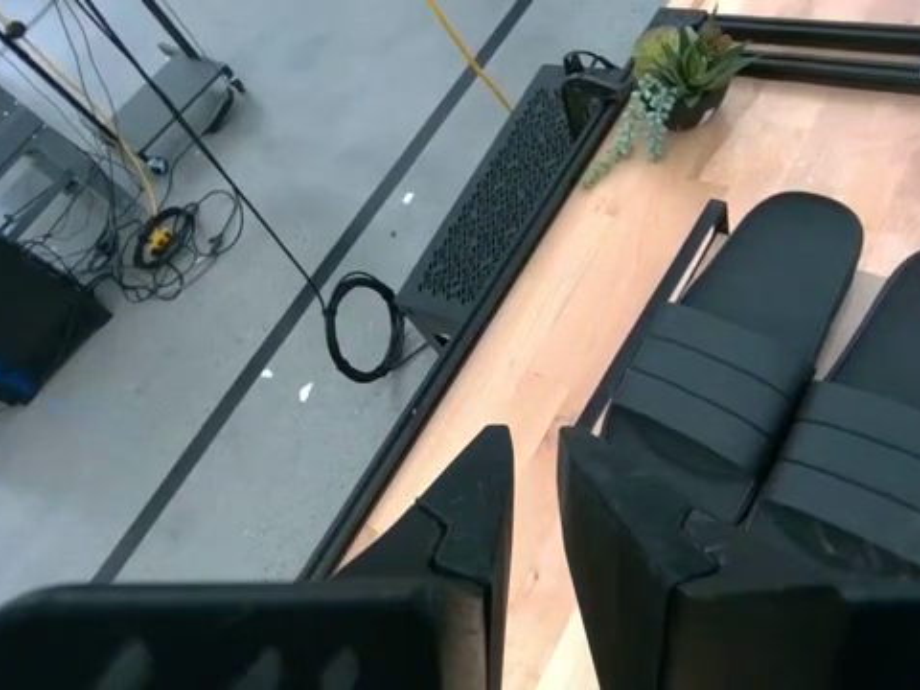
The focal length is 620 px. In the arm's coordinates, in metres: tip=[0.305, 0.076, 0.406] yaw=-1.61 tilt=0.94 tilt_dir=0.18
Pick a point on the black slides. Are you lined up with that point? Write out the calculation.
Black slides: pixel (825, 390)
Where the gripper would land if lowered vertically: (662, 668)
Offset right in the image ~ 0.104 m
Offset up in the image ~ 0.103 m
Image right, in the arm's axes = (cos(yaw), sin(yaw)) = (cos(-1.61), sin(-1.61)) = (-0.039, -0.999)
Image up, in the arm's axes = (-sin(yaw), cos(yaw)) = (0.999, -0.039)
Move = offset right * image right + offset up * image up = 0.104 * (-0.039, -0.999) + 0.103 * (0.999, -0.039) = (0.099, -0.108) m
New position = tip + move = (0.305, 0.076) + (0.099, -0.108) = (0.404, -0.032) m
Length of the move = sqrt(0.099**2 + (-0.108)**2) = 0.147 m
Lined up (within 0.02 m)? 0.147 >= 0.02, so no
